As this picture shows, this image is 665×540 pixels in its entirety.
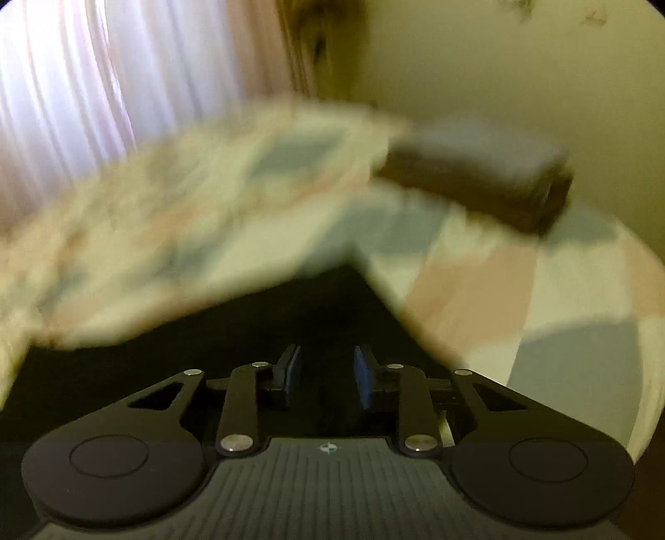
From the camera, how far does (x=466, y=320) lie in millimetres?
218

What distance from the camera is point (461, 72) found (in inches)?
43.98

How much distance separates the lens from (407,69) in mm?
1376

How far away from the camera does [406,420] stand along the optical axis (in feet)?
0.212

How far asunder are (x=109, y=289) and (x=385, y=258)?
0.367 meters

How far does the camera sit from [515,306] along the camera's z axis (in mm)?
210

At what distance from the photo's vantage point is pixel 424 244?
0.311 meters

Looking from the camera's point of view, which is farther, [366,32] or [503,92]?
[366,32]

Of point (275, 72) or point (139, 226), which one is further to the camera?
point (275, 72)

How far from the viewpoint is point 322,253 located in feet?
1.063

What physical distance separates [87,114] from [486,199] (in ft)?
6.278

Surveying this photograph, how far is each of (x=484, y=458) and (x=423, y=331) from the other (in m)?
0.185

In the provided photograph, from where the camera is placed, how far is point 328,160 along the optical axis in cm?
49.7

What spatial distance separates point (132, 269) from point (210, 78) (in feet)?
5.292

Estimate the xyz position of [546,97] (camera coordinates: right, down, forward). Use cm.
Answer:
(85.1, -72.0, 84.6)

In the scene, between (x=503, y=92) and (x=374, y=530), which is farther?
(x=503, y=92)

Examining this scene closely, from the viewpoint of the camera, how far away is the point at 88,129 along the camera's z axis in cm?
118.9

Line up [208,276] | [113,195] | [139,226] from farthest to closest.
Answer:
[113,195], [139,226], [208,276]

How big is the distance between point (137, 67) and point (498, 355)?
1.949 meters

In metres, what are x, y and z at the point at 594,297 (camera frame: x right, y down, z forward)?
(0.223, 0.014, 0.192)

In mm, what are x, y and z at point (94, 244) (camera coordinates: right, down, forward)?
(-454, -70, 474)

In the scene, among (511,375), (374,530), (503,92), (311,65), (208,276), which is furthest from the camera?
(311,65)

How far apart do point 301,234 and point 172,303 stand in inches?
6.56
